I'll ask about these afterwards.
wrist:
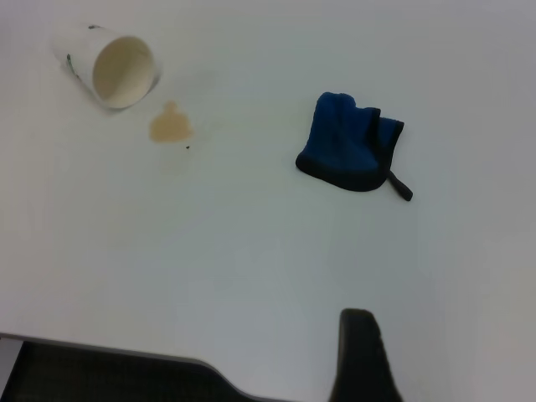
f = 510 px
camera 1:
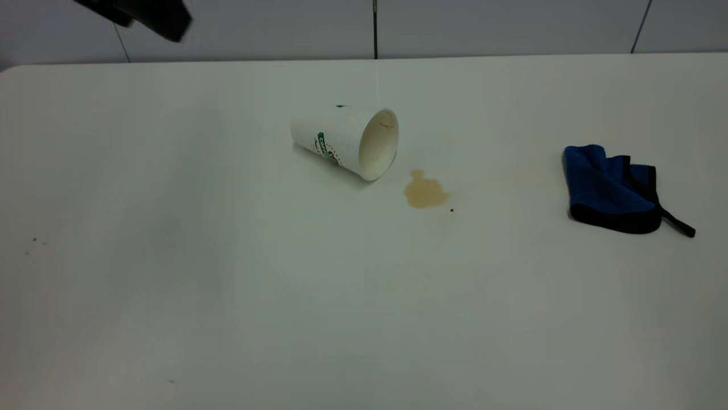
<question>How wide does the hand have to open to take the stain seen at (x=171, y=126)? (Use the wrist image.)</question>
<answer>About 5 centimetres.</answer>
